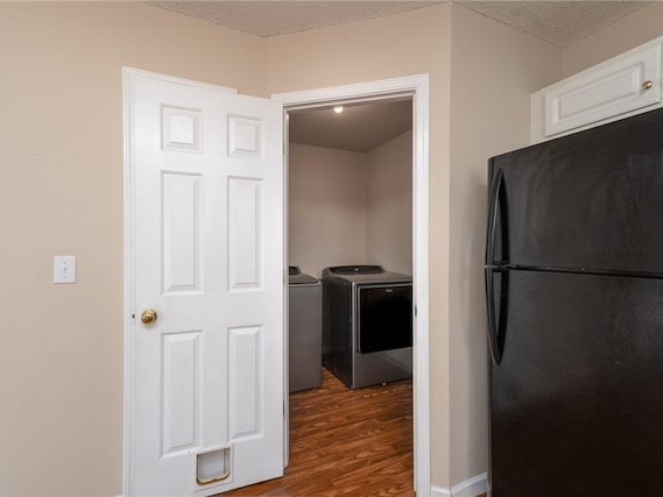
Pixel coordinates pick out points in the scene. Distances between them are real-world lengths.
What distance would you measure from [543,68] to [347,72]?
3.56ft

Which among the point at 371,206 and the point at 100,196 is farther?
the point at 371,206

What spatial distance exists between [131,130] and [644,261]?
190 centimetres

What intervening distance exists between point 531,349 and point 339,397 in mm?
1746

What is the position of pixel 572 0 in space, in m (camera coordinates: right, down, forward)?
(1.11, -1.14, 1.54)

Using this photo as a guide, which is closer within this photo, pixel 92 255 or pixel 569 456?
pixel 569 456

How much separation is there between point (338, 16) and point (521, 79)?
994 mm

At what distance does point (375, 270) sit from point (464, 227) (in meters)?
1.88

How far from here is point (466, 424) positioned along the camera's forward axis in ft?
5.18

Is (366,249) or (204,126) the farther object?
(366,249)

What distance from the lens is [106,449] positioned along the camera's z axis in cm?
138

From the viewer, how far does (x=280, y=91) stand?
1683 millimetres

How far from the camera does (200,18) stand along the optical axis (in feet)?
5.06

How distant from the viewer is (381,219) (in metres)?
3.49

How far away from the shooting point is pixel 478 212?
160cm

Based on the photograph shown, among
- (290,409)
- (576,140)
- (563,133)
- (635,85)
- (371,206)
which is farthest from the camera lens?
(371,206)

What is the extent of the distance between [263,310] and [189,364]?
0.42 m

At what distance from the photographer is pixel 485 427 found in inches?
64.1

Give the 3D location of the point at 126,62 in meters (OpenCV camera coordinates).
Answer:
(-0.93, -0.84, 1.40)

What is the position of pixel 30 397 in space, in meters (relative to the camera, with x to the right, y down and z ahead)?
(-1.25, 0.62, 1.26)

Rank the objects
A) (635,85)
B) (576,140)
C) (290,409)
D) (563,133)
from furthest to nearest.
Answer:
(290,409), (563,133), (635,85), (576,140)

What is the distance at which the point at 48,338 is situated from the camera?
129cm

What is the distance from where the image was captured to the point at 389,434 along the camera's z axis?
2.11 m
